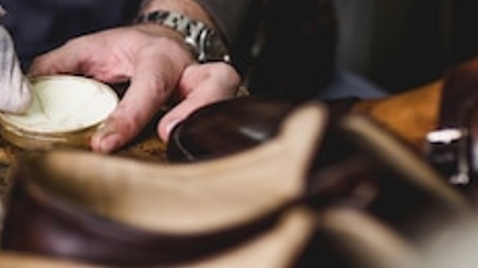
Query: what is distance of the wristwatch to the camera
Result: 103.5 centimeters
